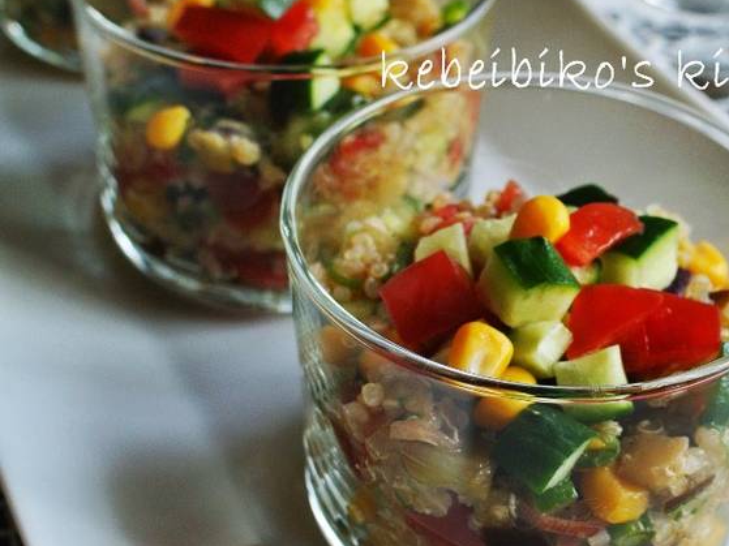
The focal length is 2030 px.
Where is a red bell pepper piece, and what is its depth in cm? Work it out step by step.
Pixel: (431, 300)
Edge pixels: (391, 319), (470, 278)
Size in the image = sqrt((470 - 391)^2 + (319 - 278)^2) = 89 px
True size ≈ 1.4 cm
Distance = focal length * true size / size in the image = 2030 * 1.4 / 89 = 31.9 cm
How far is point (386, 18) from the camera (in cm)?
40.0
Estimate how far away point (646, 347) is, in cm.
31.8
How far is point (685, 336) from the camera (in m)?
0.319
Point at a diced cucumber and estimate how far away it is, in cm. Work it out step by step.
Pixel: (527, 282)
Edge pixels: (481, 274), (578, 292)
Size in the image = sqrt((578 - 481)^2 + (292 - 274)^2) = 99 px
True size ≈ 1.5 cm
Distance = focal length * true size / size in the image = 2030 * 1.5 / 99 = 30.8 cm
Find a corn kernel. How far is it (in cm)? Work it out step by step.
Pixel: (612, 497)
Edge pixels: (582, 478), (643, 512)
Size in the image = sqrt((643 - 582)^2 + (512 - 478)^2) = 70 px
True size ≈ 1.0 cm
Distance = focal length * true size / size in the image = 2030 * 1.0 / 70 = 29.0 cm
